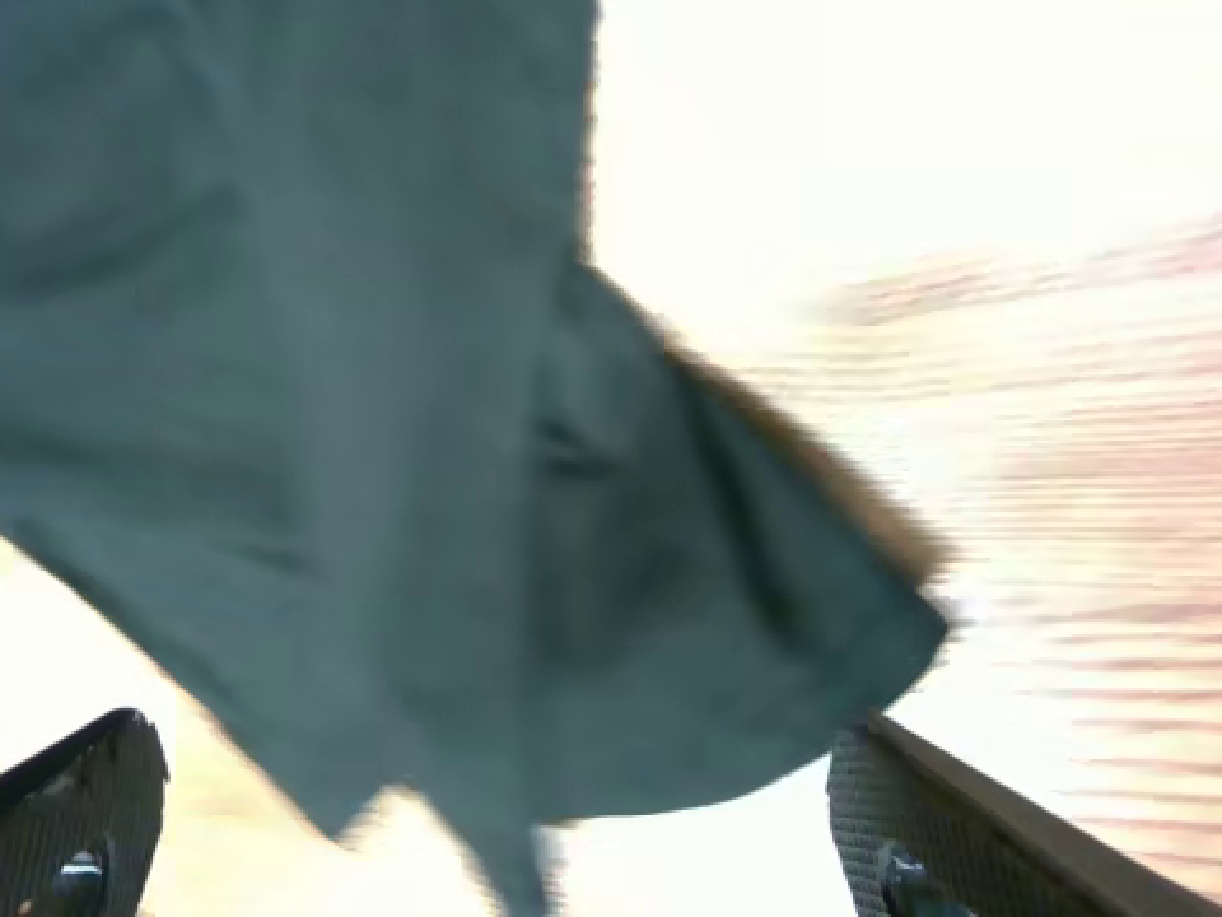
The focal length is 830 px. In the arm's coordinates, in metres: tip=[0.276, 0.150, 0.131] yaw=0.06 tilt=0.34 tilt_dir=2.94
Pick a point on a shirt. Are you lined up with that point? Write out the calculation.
Shirt: pixel (324, 383)
Spot straight below the gripper: (667, 416)
Offset right in the picture: about -0.104 m
Offset up in the picture: about 0.000 m
Picture right, in the arm's axes = (cos(yaw), sin(yaw)) = (cos(0.06), sin(0.06)) = (0.998, 0.060)
Picture up, in the arm's axes = (-sin(yaw), cos(yaw)) = (-0.060, 0.998)
Move = offset right * picture right + offset up * picture up = -0.104 * (0.998, 0.060) + 0.000 * (-0.060, 0.998) = (-0.104, -0.006) m
New position = tip + move = (0.276, 0.150) + (-0.104, -0.006) = (0.172, 0.144) m
Distance to move = sqrt((-0.104)^2 + (-0.006)^2) = 0.104 m
Lined up (within 0.02 m)? 0.104 >= 0.02, so no
